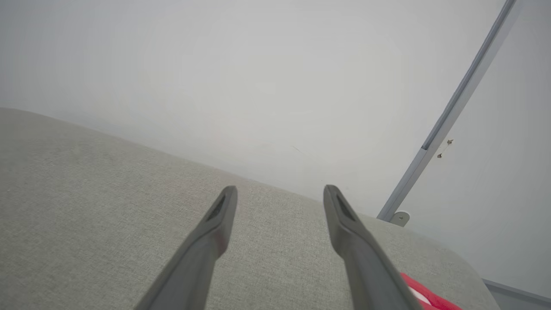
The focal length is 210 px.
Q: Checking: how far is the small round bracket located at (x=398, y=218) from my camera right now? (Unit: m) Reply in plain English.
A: About 0.579 m.
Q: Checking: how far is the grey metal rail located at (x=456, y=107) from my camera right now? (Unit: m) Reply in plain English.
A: About 0.413 m.
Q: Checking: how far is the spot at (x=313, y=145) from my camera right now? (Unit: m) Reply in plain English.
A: About 0.501 m.
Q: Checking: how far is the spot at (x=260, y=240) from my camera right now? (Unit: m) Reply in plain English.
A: About 0.270 m.
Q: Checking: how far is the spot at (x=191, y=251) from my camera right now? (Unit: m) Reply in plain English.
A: About 0.071 m.
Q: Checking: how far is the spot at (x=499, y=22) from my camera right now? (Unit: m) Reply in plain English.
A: About 0.335 m.
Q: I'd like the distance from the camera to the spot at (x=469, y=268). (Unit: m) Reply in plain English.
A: I'd say 0.325 m.
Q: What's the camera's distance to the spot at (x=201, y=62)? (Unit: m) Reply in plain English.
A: 0.463 m, roughly.
